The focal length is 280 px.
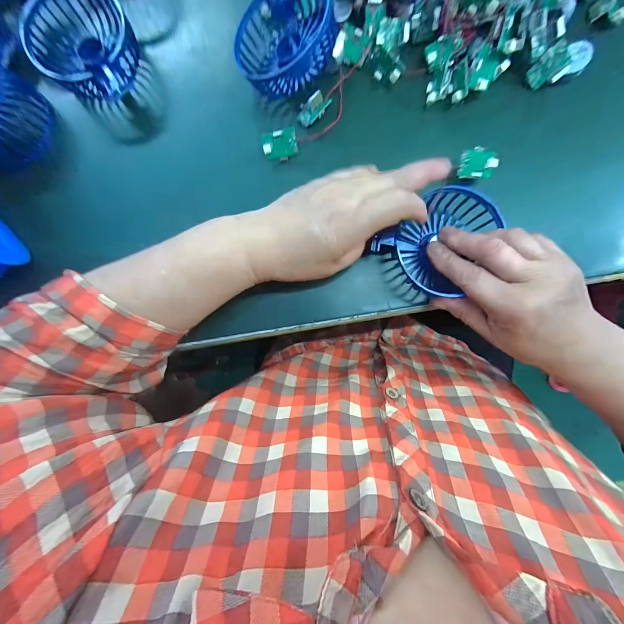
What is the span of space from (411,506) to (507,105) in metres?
0.354

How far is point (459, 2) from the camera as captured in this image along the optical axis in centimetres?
23.5

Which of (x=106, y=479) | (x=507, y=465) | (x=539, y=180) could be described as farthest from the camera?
(x=539, y=180)

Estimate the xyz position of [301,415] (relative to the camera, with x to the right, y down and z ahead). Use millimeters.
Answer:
(-9, 89, 237)

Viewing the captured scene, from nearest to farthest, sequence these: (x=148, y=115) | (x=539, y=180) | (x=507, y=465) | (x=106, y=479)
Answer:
(x=106, y=479)
(x=507, y=465)
(x=148, y=115)
(x=539, y=180)

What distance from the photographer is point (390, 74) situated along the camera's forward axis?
253 millimetres

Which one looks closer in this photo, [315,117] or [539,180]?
[315,117]

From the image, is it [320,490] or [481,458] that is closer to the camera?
[320,490]

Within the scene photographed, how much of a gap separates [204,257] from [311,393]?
153mm

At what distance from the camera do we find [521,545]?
0.154m

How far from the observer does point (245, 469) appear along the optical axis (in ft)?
0.641

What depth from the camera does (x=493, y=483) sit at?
0.603 feet

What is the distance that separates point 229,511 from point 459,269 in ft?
0.768

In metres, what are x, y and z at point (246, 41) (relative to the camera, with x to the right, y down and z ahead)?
(-0.060, -0.248, 0.255)

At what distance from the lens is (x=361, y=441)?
218 millimetres

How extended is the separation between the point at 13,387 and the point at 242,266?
0.165 metres

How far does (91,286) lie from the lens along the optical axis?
7.61 inches

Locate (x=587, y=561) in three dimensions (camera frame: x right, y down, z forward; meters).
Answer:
(0.148, 0.134, 0.149)

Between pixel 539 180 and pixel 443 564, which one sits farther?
pixel 539 180

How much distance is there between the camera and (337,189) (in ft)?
0.663

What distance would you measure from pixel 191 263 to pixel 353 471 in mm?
185

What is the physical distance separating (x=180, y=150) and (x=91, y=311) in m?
0.225

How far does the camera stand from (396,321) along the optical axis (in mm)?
375
